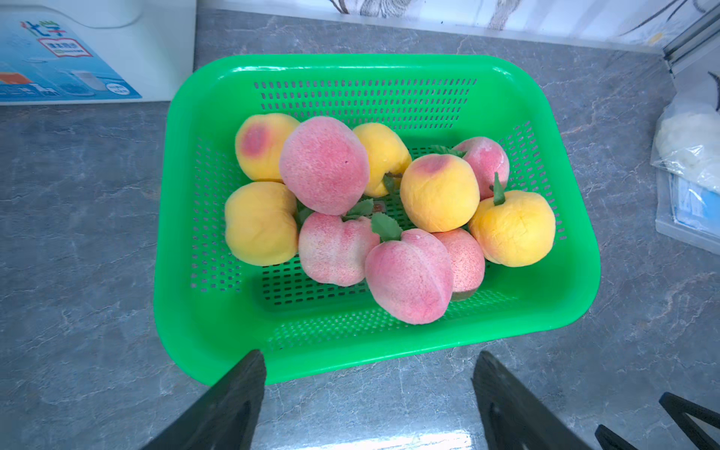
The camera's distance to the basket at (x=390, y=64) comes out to 10.3 inches.
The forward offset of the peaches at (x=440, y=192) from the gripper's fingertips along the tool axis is 6.1 inches.
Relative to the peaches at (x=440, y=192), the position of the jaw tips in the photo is lower.
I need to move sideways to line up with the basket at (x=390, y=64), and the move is 1.0 inches to the right.
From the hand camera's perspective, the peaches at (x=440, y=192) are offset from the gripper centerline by 0.3 inches up.
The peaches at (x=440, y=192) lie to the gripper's right.
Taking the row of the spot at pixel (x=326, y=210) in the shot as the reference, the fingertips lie below it.
